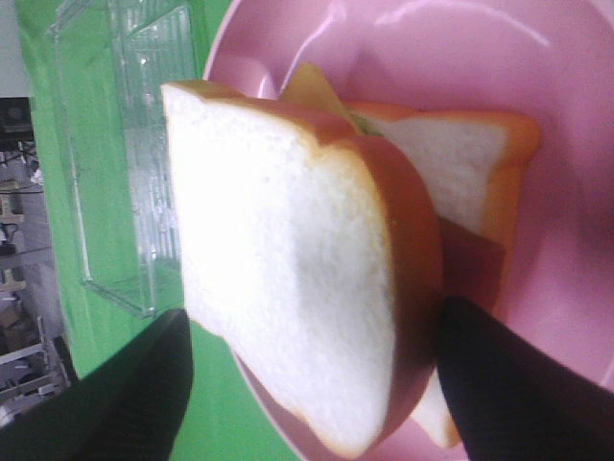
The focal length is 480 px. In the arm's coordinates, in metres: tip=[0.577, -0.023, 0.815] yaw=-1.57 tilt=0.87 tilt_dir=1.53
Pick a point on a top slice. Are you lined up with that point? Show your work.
Top slice: at (289, 270)
Where the gripper would land if lowered vertically: (334, 324)
Gap right in the picture ≈ -0.021 m
Gap up in the picture ≈ 0.007 m
Picture right, in the arm's axes = (cos(yaw), sin(yaw)) = (cos(-1.57), sin(-1.57)) = (0.001, -1.000)
Picture up, in the arm's axes = (-sin(yaw), cos(yaw)) = (1.000, 0.001)
Move = gap right × picture right + gap up × picture up = -0.021 × (0.001, -1.000) + 0.007 × (1.000, 0.001) = (0.007, 0.021) m
Target = tip + move = (0.577, -0.023) + (0.007, 0.021) = (0.584, -0.002) m
Distance to move = √(0.007² + 0.021²) = 0.022 m
Lined up (within 0.02 m)? 0.022 ≥ 0.02, so no
